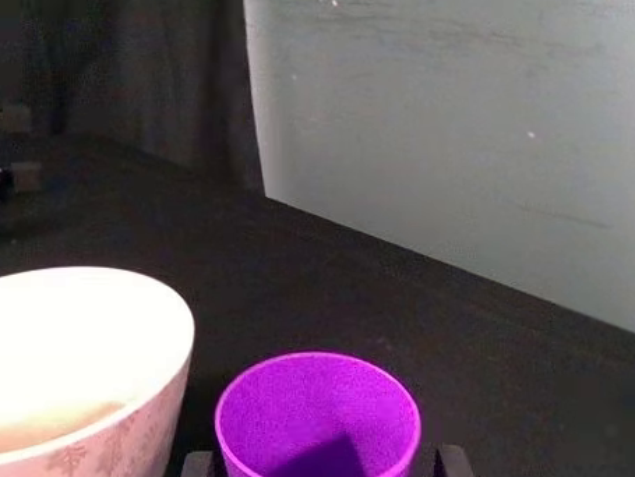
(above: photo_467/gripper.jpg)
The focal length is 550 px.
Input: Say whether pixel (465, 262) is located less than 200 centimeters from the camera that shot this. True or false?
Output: True.
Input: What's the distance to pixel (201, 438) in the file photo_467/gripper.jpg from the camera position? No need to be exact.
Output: 28 centimeters.
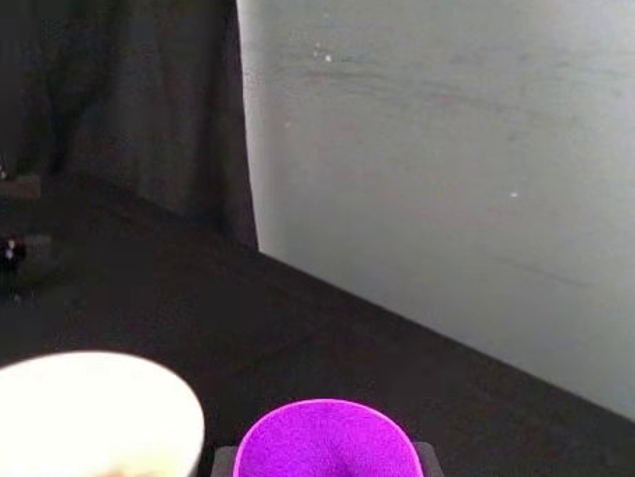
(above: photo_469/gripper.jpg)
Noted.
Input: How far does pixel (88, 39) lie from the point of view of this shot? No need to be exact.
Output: 82 centimeters.
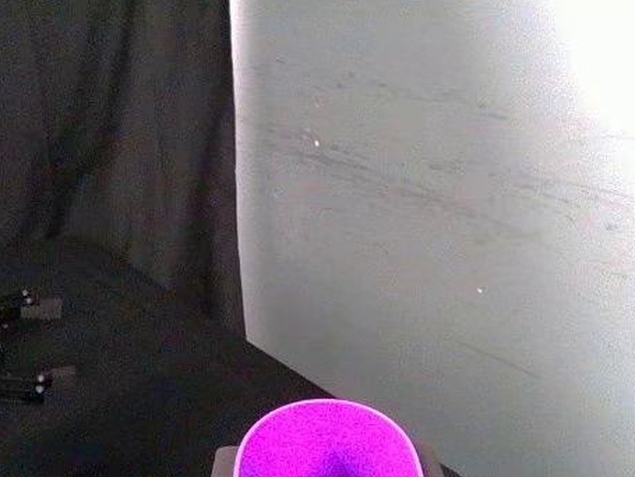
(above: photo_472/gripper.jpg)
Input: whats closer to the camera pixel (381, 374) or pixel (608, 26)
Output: Pixel (608, 26).
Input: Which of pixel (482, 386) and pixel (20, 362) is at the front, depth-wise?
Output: Pixel (20, 362).
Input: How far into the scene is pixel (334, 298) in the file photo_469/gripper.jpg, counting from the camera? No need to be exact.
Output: 51 centimeters.
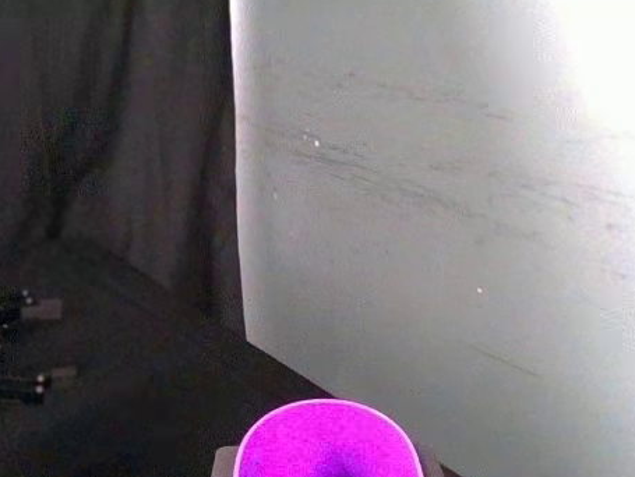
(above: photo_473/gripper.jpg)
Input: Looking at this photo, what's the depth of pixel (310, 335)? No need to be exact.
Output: 102 centimeters.
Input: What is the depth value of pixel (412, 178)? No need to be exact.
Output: 80 centimeters.
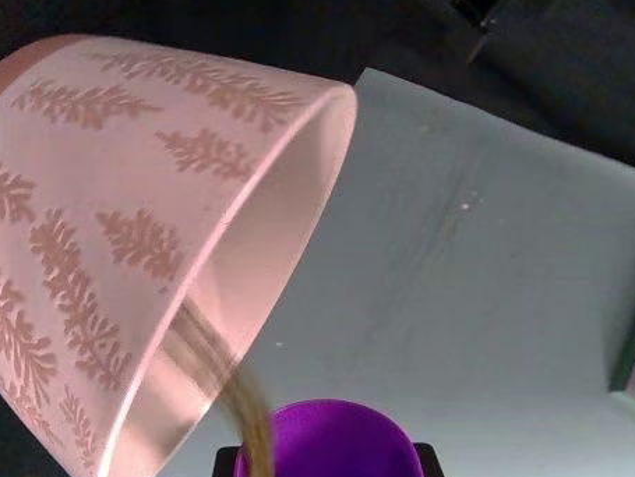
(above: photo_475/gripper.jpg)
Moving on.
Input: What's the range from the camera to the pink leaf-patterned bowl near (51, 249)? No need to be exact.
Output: 10 centimeters.
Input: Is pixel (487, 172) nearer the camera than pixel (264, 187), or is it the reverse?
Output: Pixel (264, 187).
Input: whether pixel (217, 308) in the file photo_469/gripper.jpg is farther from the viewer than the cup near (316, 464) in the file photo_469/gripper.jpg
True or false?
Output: True.
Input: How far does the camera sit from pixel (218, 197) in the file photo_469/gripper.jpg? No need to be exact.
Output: 92 centimeters.
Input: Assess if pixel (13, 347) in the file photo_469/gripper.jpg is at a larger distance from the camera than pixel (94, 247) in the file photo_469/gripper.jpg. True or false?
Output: False.
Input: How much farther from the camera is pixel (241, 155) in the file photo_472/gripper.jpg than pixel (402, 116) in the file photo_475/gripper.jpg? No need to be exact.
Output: 14 centimeters.
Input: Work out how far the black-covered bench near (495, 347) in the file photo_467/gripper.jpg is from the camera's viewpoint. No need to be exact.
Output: 35 centimeters.
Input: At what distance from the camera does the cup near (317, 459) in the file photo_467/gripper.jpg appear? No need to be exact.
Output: 22 centimeters.
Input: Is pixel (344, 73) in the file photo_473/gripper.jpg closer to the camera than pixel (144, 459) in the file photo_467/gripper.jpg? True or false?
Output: False.
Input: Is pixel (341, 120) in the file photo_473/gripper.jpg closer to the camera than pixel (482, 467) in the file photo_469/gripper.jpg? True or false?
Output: False.
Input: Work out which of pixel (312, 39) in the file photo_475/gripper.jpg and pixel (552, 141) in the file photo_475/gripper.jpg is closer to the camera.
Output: Pixel (312, 39) in the file photo_475/gripper.jpg.
